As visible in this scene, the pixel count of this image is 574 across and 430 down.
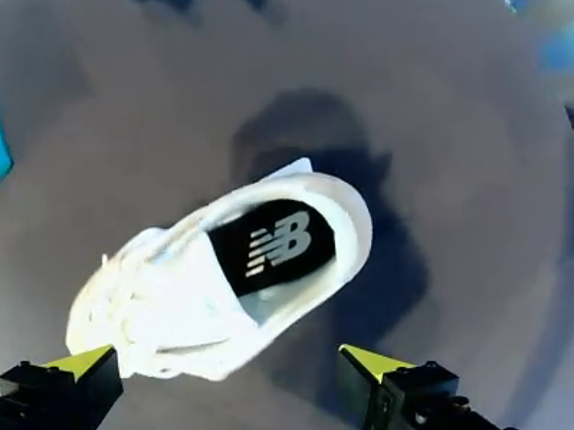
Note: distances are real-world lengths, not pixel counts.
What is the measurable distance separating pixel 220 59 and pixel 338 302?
0.807 ft

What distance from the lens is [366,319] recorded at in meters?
0.269

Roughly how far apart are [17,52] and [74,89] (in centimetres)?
14.6

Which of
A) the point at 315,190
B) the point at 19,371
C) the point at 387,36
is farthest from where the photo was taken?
the point at 387,36

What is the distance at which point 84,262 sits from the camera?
0.856 feet

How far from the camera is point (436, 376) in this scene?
0.229ft

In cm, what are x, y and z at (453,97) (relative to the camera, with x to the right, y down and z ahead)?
(17.1, -11.7, 25.5)

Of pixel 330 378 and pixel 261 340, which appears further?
pixel 330 378

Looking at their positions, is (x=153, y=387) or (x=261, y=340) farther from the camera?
(x=153, y=387)

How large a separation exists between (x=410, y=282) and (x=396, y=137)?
0.132m

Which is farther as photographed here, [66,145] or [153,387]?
[153,387]

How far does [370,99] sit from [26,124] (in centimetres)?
37.3

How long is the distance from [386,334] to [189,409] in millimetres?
226

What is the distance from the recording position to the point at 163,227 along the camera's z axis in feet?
0.851

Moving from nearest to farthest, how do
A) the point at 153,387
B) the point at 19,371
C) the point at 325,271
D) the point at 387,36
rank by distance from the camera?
the point at 19,371 < the point at 325,271 < the point at 387,36 < the point at 153,387

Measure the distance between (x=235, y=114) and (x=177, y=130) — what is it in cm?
5.4

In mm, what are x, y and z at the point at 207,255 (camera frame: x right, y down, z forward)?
(-44, 22, 164)

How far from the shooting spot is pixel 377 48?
0.251 m

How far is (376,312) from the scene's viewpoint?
0.269 m

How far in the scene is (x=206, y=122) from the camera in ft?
0.832

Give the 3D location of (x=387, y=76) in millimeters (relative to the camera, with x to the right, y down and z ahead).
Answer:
(98, -127, 253)

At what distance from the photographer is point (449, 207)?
10.34 inches

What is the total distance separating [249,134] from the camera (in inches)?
10.05
